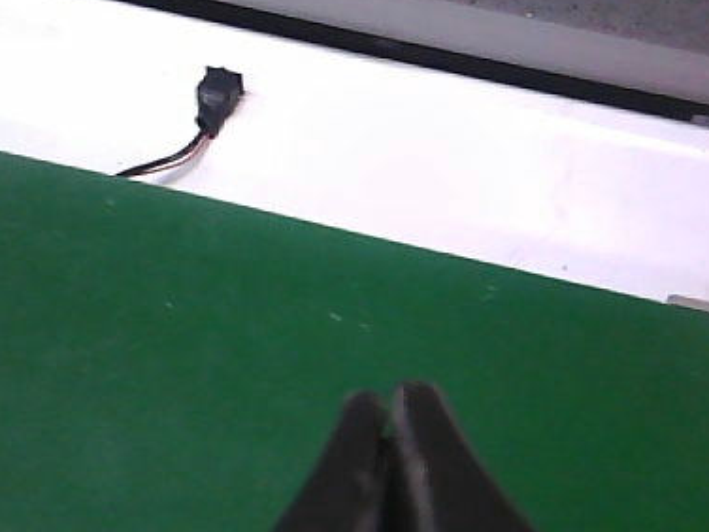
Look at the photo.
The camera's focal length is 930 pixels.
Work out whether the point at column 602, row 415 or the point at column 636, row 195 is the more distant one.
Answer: the point at column 636, row 195
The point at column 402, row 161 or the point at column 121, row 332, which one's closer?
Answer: the point at column 121, row 332
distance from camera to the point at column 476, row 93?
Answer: 51.6 cm
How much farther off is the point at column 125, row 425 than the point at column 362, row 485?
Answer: 23.2 cm
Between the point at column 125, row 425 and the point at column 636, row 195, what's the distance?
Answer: 28.5 cm
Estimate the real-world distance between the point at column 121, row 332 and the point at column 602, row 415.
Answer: 17.4 cm
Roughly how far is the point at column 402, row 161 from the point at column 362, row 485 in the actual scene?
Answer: 40.4 cm
